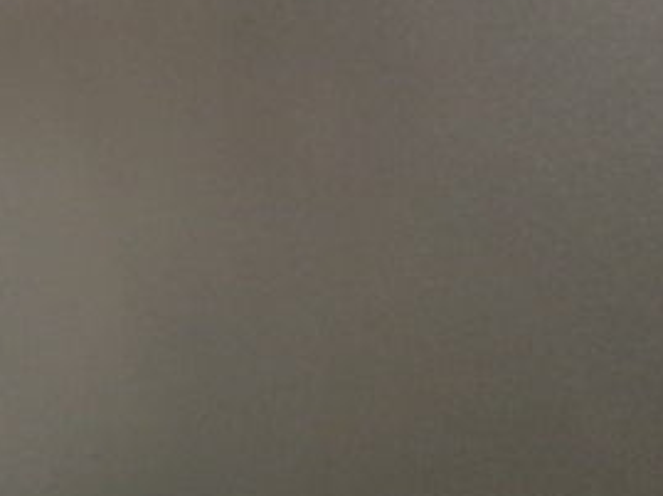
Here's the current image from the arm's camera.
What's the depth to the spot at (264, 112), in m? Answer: 0.345
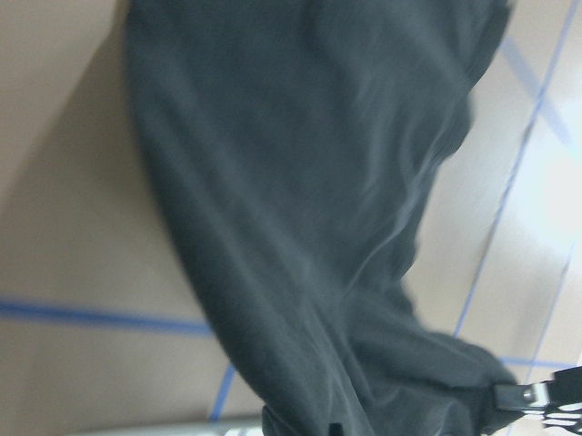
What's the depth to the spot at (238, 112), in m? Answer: 0.307
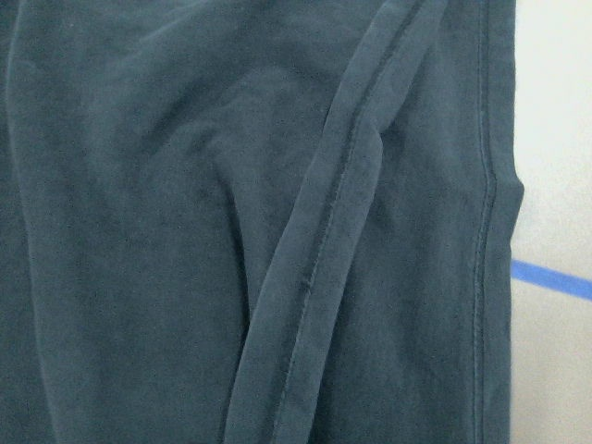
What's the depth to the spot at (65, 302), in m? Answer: 0.209
